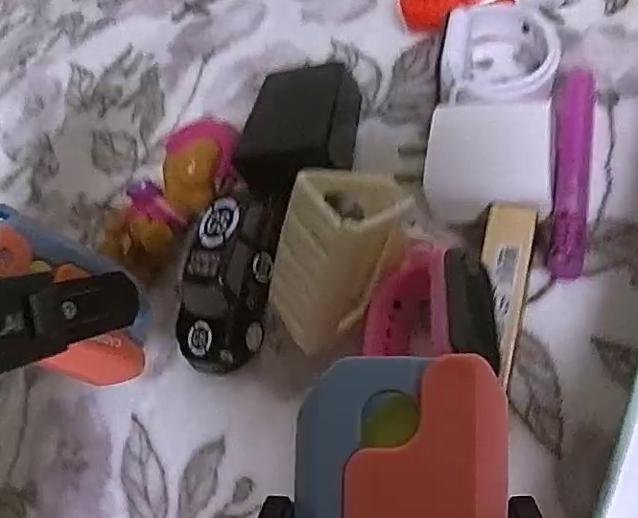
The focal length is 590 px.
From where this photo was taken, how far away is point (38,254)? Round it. 17 centimetres from the camera.
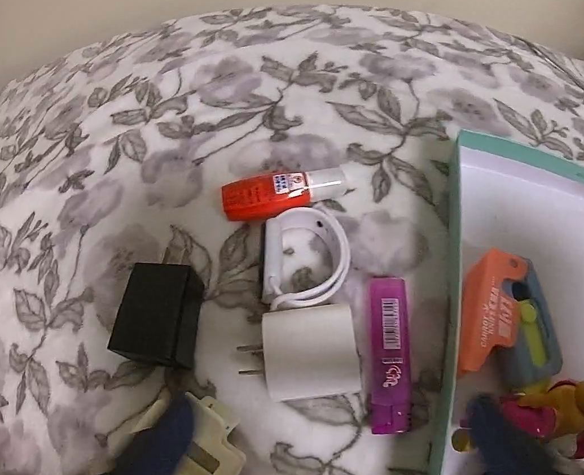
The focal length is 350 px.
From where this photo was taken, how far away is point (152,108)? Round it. 29 centimetres from the camera.
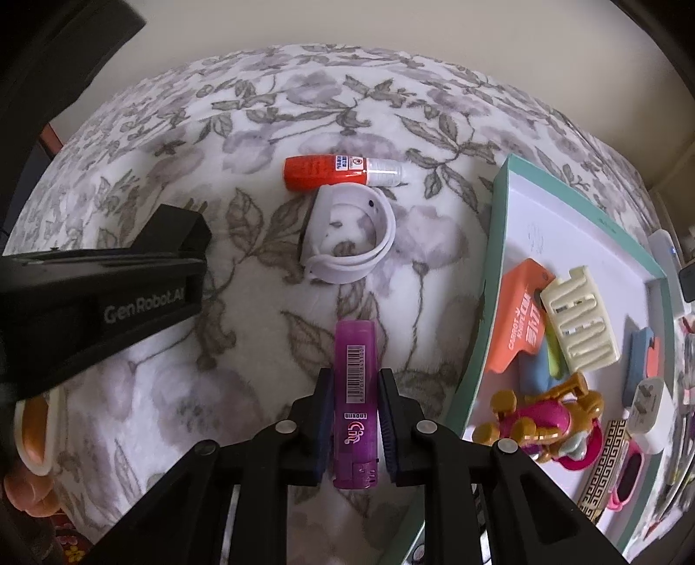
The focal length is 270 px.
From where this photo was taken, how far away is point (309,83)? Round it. 21 centimetres from the camera.
